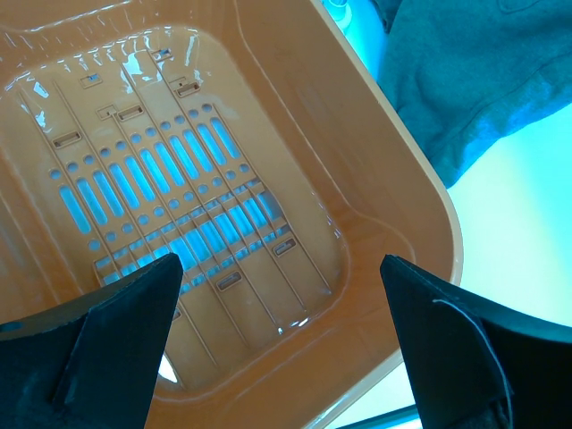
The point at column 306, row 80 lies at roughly 293 mm from the camera.
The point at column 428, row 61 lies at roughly 386 mm from the camera.
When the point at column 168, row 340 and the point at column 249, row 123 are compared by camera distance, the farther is the point at column 249, row 123.
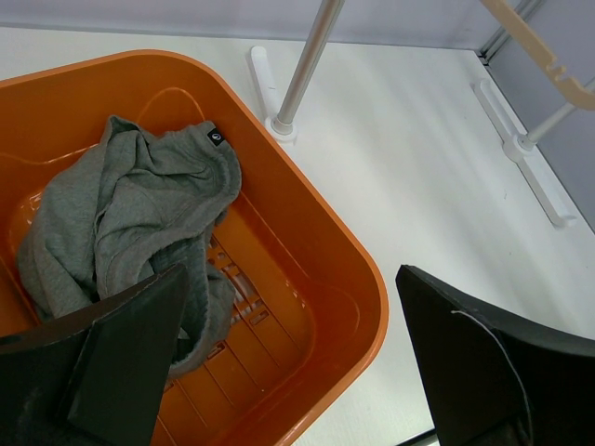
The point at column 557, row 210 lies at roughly 679 mm from the camera.
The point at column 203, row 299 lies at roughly 313 mm from the camera.
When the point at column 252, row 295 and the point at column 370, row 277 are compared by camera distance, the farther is the point at column 252, row 295.
